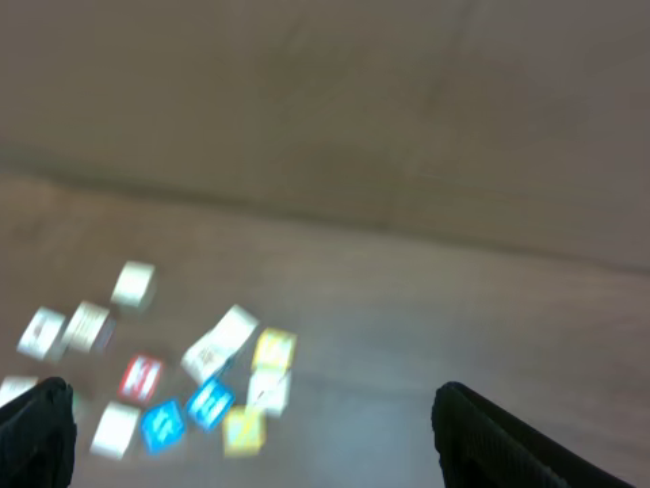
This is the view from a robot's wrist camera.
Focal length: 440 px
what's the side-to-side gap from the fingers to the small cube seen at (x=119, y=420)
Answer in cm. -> About 12.2 centimeters left, I think.
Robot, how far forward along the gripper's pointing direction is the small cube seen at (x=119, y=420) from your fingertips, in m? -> Approximately 0.198 meters.
